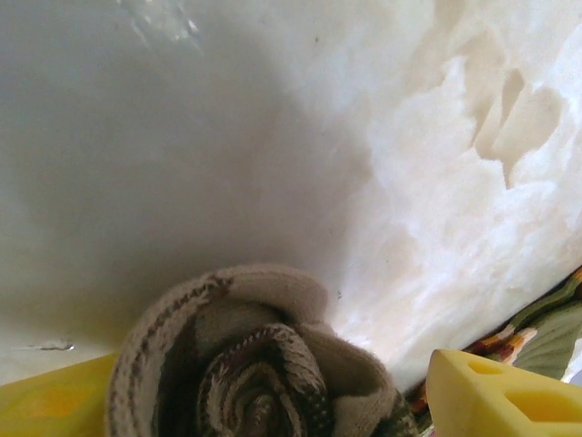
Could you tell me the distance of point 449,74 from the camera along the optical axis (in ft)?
0.282

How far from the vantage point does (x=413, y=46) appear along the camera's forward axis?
0.252 ft

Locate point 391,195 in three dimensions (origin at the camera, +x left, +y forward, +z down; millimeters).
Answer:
(-26, 101, -6)

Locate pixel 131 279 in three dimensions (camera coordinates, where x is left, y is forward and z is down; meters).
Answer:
(0.031, 0.077, 0.012)

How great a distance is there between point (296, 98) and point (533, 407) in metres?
0.073

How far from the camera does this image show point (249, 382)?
3.01 inches

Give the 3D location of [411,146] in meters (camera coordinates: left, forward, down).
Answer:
(-0.029, 0.094, -0.017)

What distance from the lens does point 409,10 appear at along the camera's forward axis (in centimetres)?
7.2

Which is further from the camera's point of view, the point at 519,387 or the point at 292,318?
the point at 292,318

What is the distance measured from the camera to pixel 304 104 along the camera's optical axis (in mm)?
73

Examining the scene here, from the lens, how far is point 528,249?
0.169m

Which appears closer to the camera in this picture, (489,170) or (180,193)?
(180,193)

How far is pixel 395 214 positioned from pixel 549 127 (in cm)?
6.0

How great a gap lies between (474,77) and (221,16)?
62 millimetres

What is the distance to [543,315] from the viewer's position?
218 mm

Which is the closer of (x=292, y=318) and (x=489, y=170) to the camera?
(x=292, y=318)

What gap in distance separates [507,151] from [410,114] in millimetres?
47

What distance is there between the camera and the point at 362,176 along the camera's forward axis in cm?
9.1

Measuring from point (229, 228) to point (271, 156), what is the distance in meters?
0.018

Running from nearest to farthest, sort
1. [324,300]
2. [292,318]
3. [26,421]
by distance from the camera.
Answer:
[26,421]
[292,318]
[324,300]

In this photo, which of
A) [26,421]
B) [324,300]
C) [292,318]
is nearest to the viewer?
[26,421]

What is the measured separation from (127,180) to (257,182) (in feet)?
0.080

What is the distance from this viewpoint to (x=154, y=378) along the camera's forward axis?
69 millimetres
